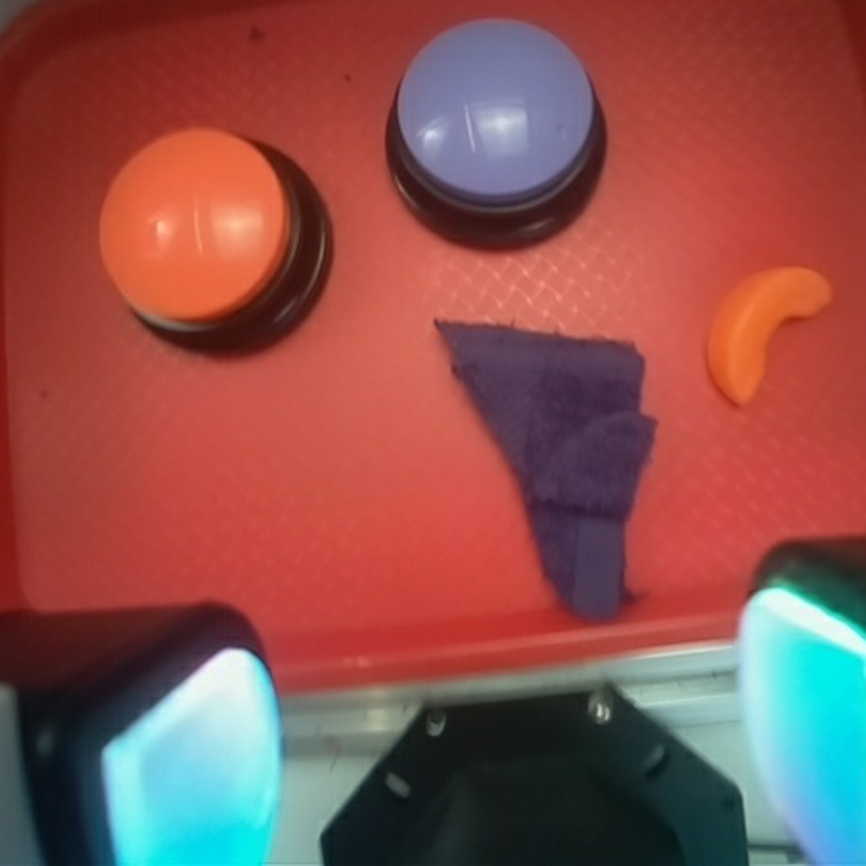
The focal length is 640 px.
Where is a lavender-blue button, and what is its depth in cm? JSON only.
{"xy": [495, 113], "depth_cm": 22.7}
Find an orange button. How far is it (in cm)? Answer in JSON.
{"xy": [196, 225], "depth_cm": 22.0}
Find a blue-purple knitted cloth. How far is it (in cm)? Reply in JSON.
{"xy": [568, 435], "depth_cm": 23.8}
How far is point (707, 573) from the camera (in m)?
0.252
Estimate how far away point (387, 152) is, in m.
0.250
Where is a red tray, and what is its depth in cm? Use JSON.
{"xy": [320, 524], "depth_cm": 25.4}
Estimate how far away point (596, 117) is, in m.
0.235
